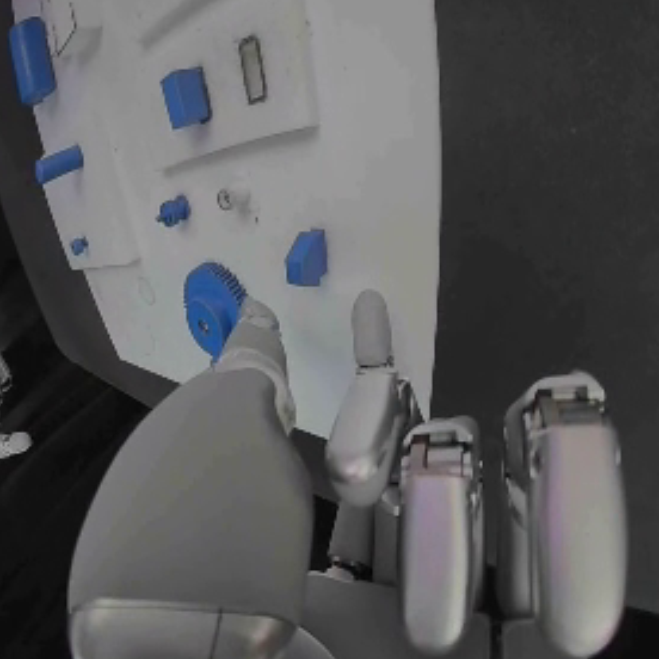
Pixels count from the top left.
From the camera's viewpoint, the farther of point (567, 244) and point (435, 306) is point (435, 306).
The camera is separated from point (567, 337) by 12.3 cm.
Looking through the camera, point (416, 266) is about 14.3 cm away.
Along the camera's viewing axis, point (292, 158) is 14.7 cm out.
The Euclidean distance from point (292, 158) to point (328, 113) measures 2.5 cm.
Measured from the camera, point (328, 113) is 13.0 cm away.
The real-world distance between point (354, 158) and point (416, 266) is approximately 4.6 cm.
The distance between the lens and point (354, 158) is 13.4 cm.
